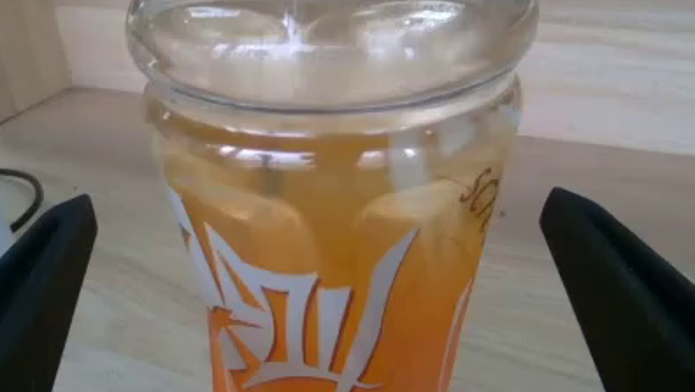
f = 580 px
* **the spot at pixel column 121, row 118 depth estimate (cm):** 45.7
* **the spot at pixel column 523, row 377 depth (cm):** 23.0
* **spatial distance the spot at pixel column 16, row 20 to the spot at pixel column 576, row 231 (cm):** 52.6
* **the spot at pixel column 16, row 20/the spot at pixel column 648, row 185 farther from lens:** spot at pixel column 16, row 20
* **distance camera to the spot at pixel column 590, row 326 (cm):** 10.9
